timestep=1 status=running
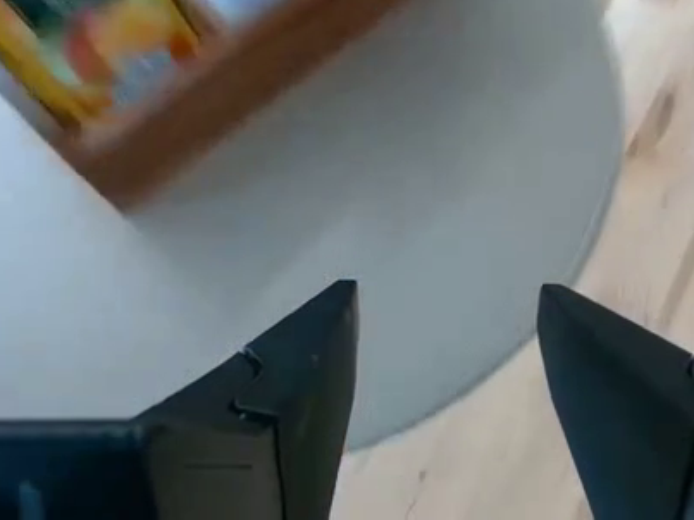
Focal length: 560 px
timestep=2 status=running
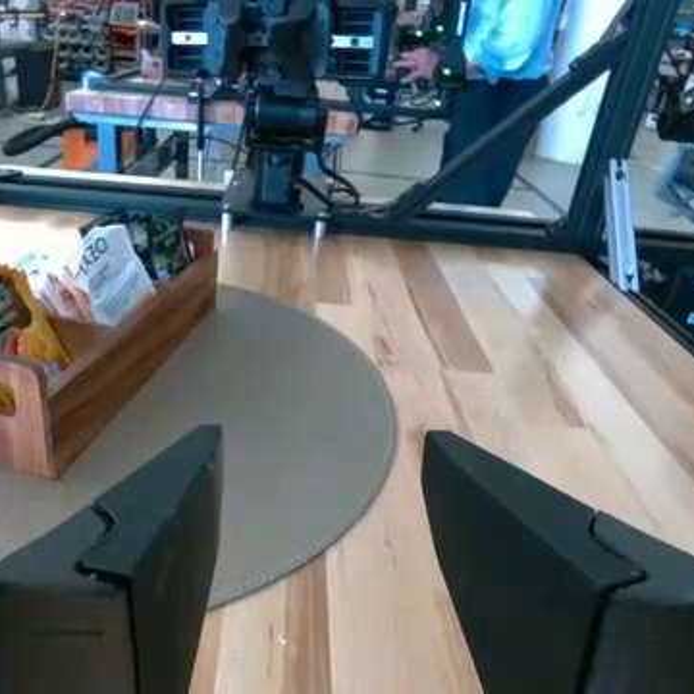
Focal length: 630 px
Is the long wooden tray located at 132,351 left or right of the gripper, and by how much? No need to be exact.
10 centimetres left.
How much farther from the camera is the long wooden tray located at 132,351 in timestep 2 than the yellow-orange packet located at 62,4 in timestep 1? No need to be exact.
16 centimetres.
